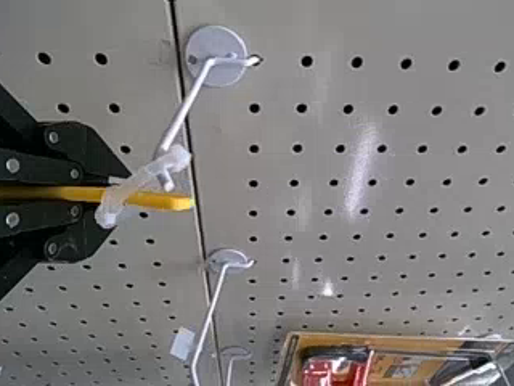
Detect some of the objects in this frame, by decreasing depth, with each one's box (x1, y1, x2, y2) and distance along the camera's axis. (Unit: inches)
1. metal pegboard hook: [220, 346, 252, 386]; 16.2 in
2. metal pegboard hook: [191, 249, 255, 386]; 11.6 in
3. metal pegboard hook: [153, 26, 262, 159]; 7.3 in

